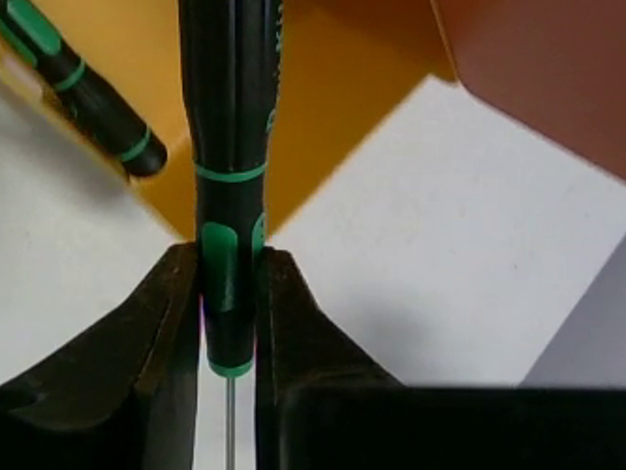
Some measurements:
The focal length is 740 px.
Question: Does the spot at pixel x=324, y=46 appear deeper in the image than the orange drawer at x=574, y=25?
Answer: Yes

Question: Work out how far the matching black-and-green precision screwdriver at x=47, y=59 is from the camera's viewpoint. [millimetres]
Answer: Approximately 200 millimetres

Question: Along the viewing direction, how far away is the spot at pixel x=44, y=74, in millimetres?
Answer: Approximately 203 millimetres

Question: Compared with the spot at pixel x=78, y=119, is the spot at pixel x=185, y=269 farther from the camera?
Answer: No

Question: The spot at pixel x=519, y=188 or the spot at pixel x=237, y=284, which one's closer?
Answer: The spot at pixel x=237, y=284

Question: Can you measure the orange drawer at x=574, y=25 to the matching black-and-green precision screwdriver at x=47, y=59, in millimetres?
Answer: Approximately 137 millimetres

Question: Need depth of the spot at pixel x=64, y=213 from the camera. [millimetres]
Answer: Approximately 255 millimetres

